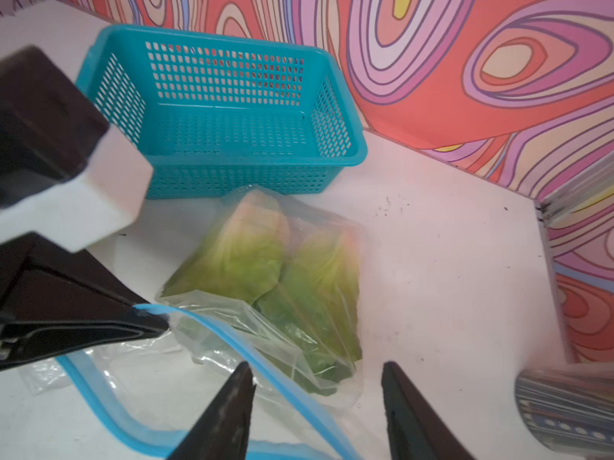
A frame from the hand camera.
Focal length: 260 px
[request] Distance the end effector must still advance to come level with the pencil cup?
(a) 88.3 cm
(b) 41.6 cm
(c) 9.2 cm
(d) 19.5 cm
[reply] (c)
[request] Horizontal alignment with the pencil cup requires moving which way, left or right?
(a) right
(b) left
[reply] (a)
